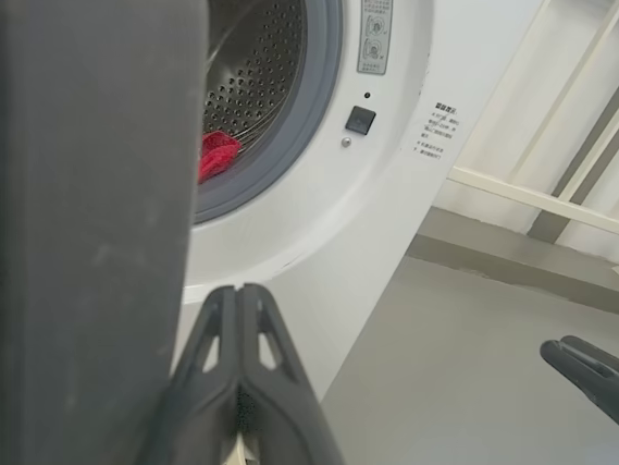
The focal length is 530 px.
- The spot at pixel (351, 57) — depth in cm? No need to be exact. Return JSON.
- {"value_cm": 47}
- The spot at pixel (531, 393) — depth in cm? No need to be exact. Return JSON.
- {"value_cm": 119}
- The spot at pixel (395, 442) — depth in cm? No need to be exact. Return JSON.
- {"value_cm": 88}
- The spot at pixel (567, 124) — depth in cm? No need to be exact. Return JSON.
- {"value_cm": 158}
- The spot at pixel (511, 101) — depth in cm? No need to be exact. Return JSON.
- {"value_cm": 149}
- The spot at pixel (457, 103) — depth in cm? No need to be exact. Return JSON.
- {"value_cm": 48}
- Taking depth into account, what's the distance between the spot at pixel (531, 393) and the spot at pixel (351, 57) in cm? No need to be exact. Return JSON.
- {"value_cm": 98}
